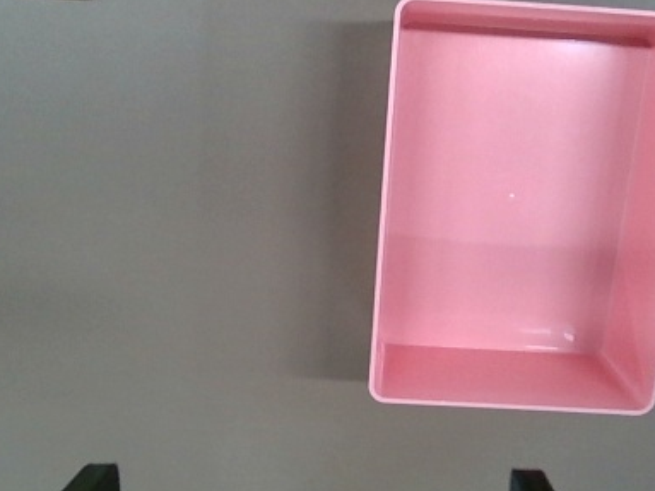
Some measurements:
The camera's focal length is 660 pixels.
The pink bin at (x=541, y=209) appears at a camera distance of 59.7 cm.
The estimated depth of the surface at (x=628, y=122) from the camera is 57.3 cm.
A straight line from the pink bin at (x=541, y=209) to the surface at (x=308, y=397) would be 28.9 cm long.
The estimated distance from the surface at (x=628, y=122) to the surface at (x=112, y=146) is 46.3 cm.
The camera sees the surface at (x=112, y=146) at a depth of 60.5 cm.
